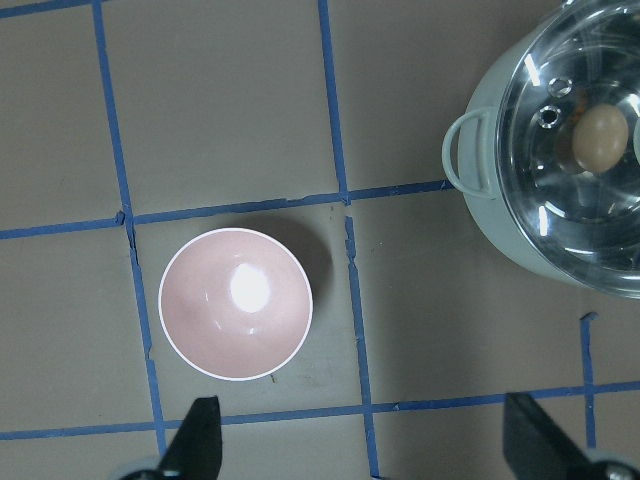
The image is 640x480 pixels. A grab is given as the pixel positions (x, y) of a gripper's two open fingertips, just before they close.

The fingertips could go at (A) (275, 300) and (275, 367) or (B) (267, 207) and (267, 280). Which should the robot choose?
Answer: B

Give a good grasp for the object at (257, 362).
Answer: [[251, 309], [299, 358]]

